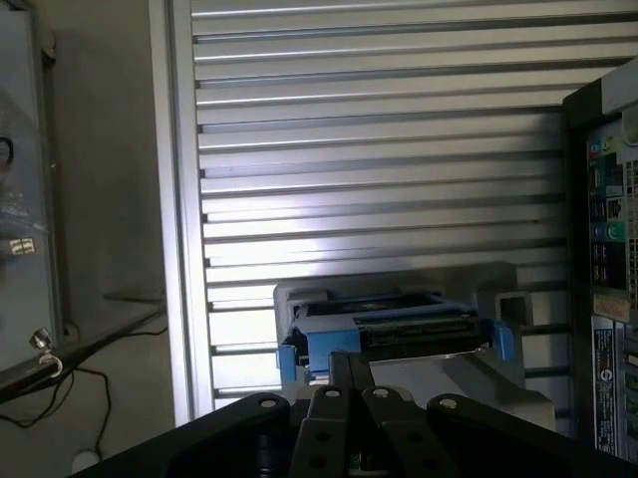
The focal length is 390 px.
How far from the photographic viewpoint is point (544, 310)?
354 mm

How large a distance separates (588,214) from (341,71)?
24.7 centimetres

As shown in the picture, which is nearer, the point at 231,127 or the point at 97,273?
the point at 231,127

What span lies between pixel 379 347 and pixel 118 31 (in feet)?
4.430

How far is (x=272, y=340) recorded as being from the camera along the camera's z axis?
35.2cm

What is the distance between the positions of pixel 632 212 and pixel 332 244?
23.0 cm

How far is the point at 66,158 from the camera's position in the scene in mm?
1167

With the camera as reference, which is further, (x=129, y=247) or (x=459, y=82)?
(x=129, y=247)

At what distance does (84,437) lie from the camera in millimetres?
1187

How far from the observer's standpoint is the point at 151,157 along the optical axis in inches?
45.80

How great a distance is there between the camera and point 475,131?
0.348 m

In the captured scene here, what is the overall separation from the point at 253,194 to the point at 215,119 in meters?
0.076

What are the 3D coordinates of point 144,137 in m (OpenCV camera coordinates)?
(-0.520, -0.316, 1.164)

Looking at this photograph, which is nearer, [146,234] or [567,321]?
[567,321]

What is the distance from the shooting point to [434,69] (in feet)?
1.140

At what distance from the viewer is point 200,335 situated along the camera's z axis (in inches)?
13.84

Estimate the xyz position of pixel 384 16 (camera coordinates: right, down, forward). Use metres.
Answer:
(0.059, -0.203, 0.347)

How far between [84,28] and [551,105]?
1.339m

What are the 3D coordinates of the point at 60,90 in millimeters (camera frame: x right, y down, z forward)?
(-777, -463, 1168)

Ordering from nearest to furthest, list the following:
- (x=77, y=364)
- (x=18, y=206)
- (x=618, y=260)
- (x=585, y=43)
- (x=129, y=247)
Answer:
(x=618, y=260) → (x=585, y=43) → (x=77, y=364) → (x=18, y=206) → (x=129, y=247)

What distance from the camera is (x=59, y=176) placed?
1.168 metres

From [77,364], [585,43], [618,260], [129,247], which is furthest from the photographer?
[129,247]

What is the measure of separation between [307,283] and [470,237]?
0.495ft
